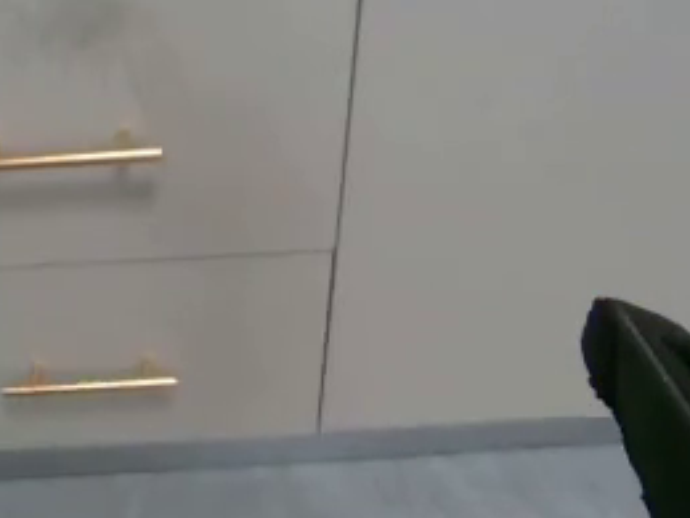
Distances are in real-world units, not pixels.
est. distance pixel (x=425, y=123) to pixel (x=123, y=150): 23.1 centimeters.
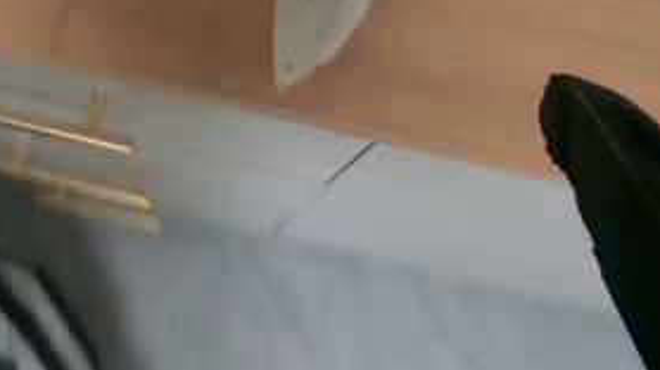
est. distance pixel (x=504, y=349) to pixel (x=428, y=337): 10.5 centimeters.
